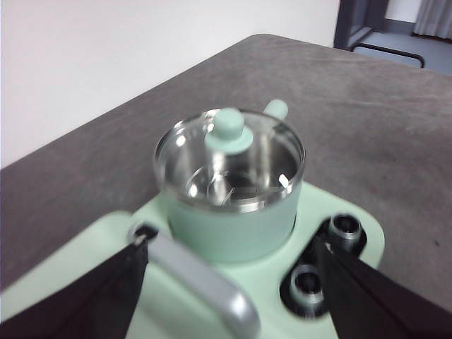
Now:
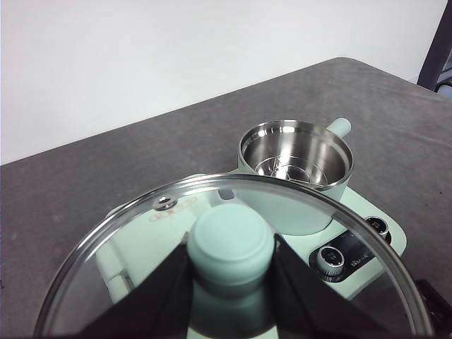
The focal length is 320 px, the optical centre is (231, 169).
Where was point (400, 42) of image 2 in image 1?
[309, 9]
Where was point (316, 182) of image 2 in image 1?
[265, 186]
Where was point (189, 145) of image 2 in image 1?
[100, 171]
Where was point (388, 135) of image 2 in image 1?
[324, 108]
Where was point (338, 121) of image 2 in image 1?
[272, 104]
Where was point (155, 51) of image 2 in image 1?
[24, 62]
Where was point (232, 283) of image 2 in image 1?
moved
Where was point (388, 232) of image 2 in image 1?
[361, 231]
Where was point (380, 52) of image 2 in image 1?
[292, 23]
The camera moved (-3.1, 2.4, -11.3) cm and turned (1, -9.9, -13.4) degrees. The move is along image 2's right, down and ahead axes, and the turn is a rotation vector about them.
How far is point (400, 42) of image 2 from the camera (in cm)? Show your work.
Same point in image 1: (309, 9)
Lens distortion: small
With the camera's turn undone = (309, 9) rotated by (-1, 9.9, 13.4) degrees = (407, 35)
Shift in x = 407 − 400 = 7 px, too small to triangulate
Estimated depth ≈ 122.6 cm
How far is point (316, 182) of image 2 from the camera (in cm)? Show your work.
Same point in image 1: (265, 186)
Lens distortion: small
With the camera's turn undone = (265, 186) rotated by (-1, 9.9, 13.4) degrees = (316, 206)
Shift in y = 206 − 182 = 24 px
Pixels from centre = 206 − 169 = 37 px
Depth = (focal length × move down − pixels from centre × move ahead) / shift = (320 × 2.4 − 37 × (-11.3)) / 24 = (768 − (-418.1)) / 24 = 1186.1 / 24 = 49.4 cm
